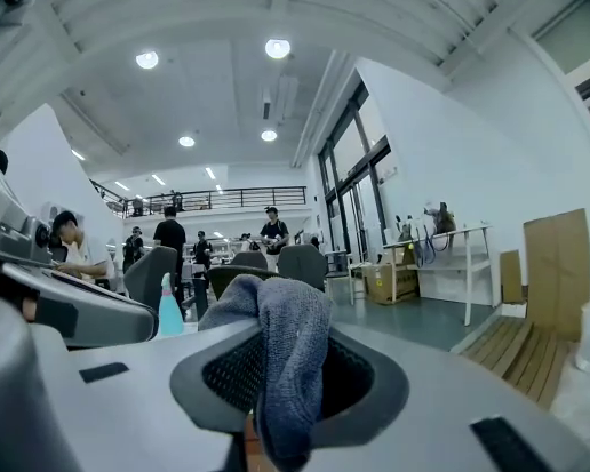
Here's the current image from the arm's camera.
what depth is point <145, 167> at
a. 12.7 ft
b. 18.4 ft
b
Looking at this photo, what's the depth of point <245, 272>?
a. 21.9 ft
b. 2.5 ft
c. 10.7 ft
d. 5.2 ft
b
At what distance from the camera does point <209, 125> appear?
a. 7.2 ft
b. 71.0 ft
c. 33.1 ft
d. 15.5 ft
d
